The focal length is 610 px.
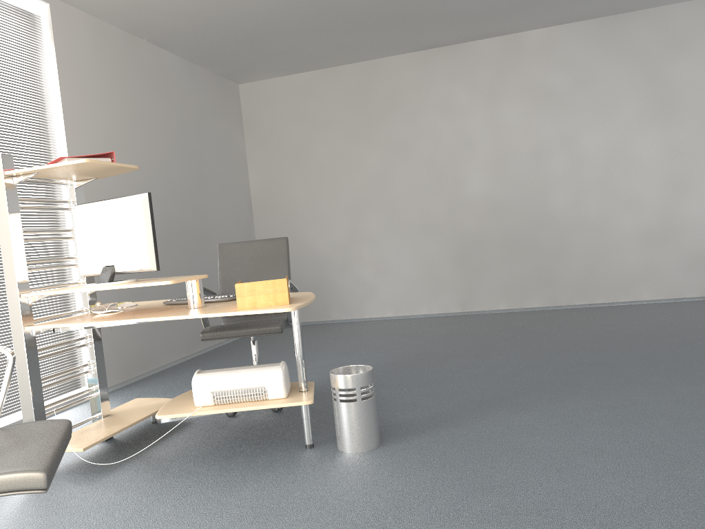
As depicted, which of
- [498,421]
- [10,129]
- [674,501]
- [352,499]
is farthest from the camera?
[10,129]

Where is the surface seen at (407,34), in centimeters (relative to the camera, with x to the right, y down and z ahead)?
(56, -234, 621)

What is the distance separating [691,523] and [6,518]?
8.38ft

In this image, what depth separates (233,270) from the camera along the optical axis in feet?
13.4

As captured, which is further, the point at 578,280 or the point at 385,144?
the point at 385,144

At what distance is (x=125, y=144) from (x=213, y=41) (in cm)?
142

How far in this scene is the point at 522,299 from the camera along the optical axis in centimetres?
672

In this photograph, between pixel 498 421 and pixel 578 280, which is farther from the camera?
pixel 578 280

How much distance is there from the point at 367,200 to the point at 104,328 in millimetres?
3406

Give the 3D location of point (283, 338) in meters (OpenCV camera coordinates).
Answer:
(-0.73, 0.79, 6.50)

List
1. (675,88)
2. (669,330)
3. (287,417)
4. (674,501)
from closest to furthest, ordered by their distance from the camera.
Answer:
(674,501) < (287,417) < (669,330) < (675,88)

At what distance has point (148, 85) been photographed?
18.4 ft

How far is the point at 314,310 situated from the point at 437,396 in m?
3.88

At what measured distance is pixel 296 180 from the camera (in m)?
7.34

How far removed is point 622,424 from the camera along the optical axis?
2.85 metres

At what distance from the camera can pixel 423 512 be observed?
217 centimetres

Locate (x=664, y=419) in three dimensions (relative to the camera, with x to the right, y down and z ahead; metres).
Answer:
(1.46, 0.73, 2.86)

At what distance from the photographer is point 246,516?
229 centimetres

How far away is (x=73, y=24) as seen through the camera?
15.5ft

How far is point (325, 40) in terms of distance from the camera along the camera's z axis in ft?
20.2

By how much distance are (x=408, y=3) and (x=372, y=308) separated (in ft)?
11.0

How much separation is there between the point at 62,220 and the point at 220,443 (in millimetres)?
2351

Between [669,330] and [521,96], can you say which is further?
[521,96]
